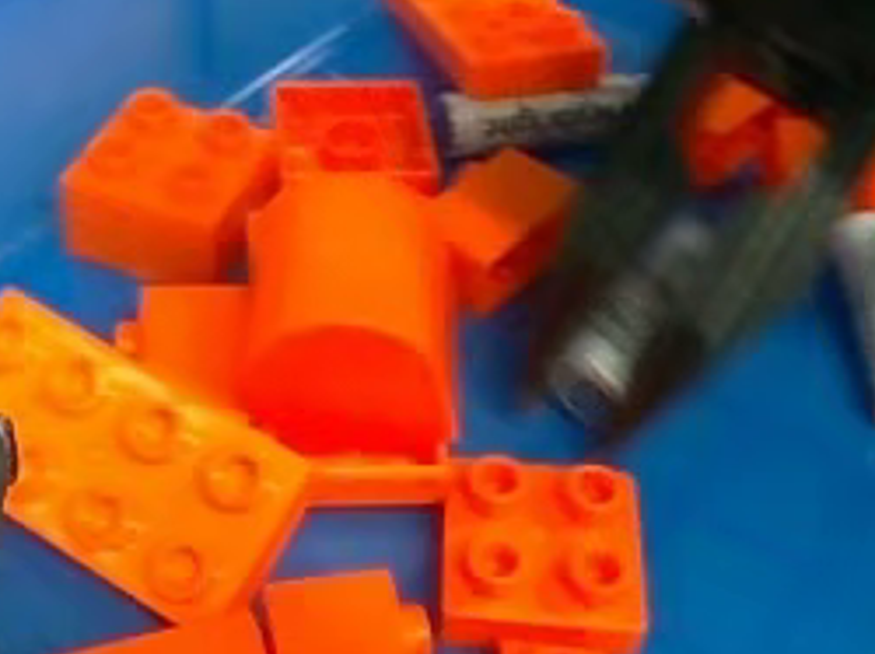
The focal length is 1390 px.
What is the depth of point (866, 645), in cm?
21.1
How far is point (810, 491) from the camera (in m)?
0.231
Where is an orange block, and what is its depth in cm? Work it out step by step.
Pixel: (145, 484)
Edges: (61, 547), (165, 381)
Apparent size = √((165 − 61)² + (547 − 381)²) = 196 px
True size ≈ 2.9 cm
Depth = focal length × true size ÷ apparent size = 1390 × 2.9 ÷ 196 = 20.6 cm
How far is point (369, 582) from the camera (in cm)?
19.7
